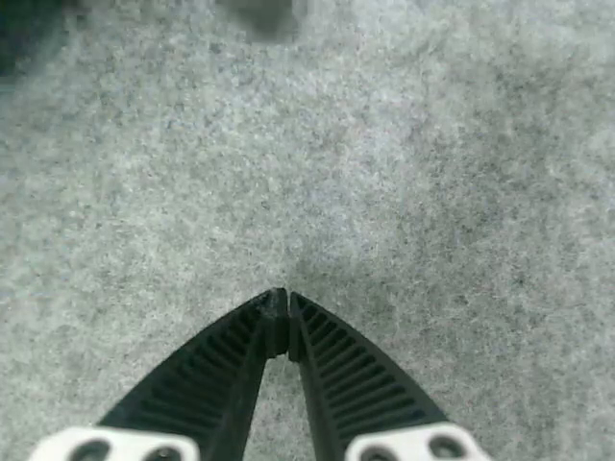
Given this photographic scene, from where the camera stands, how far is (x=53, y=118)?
139mm

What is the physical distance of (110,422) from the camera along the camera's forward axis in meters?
0.076

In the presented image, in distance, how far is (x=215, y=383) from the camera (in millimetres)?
90

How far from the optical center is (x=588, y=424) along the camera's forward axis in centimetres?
13.7

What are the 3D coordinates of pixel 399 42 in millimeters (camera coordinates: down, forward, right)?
(-63, 145, 28)

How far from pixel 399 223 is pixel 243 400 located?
2.96 inches

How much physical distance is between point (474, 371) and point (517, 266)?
0.036 meters

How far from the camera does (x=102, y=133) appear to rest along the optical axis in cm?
13.9

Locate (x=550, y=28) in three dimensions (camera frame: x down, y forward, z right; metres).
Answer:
(-0.069, 0.147, 0.079)

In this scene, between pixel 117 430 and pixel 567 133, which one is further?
pixel 567 133

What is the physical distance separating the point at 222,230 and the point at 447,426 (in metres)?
0.088

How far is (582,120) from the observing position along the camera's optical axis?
0.145 meters

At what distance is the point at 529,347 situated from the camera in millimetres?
138

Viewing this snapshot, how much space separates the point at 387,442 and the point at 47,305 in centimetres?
11.4

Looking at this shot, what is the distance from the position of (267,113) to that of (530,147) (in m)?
0.088

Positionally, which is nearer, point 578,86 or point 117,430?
point 117,430

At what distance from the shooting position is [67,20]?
0.142 m

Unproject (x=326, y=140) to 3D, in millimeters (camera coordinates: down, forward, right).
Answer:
(-30, 142, 3)

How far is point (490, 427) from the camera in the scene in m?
0.136

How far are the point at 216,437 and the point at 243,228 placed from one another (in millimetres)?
72
